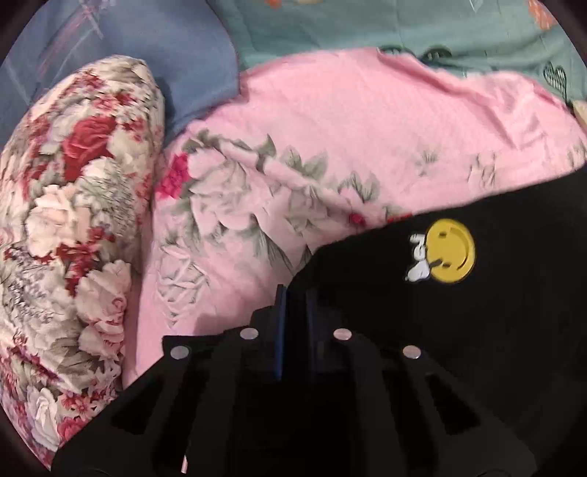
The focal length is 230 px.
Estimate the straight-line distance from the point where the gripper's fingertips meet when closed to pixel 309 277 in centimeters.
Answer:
1.4

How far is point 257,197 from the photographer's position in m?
0.187

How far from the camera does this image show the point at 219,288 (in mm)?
158

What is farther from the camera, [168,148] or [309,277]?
[168,148]

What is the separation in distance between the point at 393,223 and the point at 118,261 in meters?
0.219

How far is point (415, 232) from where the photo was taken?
0.418 feet

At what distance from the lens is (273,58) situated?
0.963 ft

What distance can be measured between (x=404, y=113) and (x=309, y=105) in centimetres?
10.8

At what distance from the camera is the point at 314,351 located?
0.235 feet

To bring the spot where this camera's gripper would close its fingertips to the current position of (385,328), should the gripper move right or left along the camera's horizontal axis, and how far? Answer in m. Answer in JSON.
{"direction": "right", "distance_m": 0.053}

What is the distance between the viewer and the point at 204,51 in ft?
0.671

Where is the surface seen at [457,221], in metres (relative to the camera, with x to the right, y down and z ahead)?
(0.113, -0.008, 0.125)

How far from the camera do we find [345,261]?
0.434ft

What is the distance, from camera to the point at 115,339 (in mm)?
131

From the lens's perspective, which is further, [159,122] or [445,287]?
[159,122]

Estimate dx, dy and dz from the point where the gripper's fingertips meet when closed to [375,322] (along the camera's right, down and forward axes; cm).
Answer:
(4.7, 1.6, -1.4)

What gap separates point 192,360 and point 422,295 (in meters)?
0.122

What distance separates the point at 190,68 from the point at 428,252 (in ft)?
1.106

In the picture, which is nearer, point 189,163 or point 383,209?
point 383,209

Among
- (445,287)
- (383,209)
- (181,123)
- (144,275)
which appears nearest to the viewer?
(445,287)

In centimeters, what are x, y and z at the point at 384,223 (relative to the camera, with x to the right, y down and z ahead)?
(6.5, -0.7, 15.2)

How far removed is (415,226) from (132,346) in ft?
0.825

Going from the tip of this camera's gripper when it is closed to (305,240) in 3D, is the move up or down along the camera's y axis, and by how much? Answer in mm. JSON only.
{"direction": "up", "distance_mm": 30}

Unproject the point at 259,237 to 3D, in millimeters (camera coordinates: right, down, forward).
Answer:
(-25, 3, 171)

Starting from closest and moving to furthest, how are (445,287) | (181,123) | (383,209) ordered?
(445,287)
(383,209)
(181,123)

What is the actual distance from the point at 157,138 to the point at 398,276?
0.292 meters

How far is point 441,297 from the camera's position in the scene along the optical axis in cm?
11.1
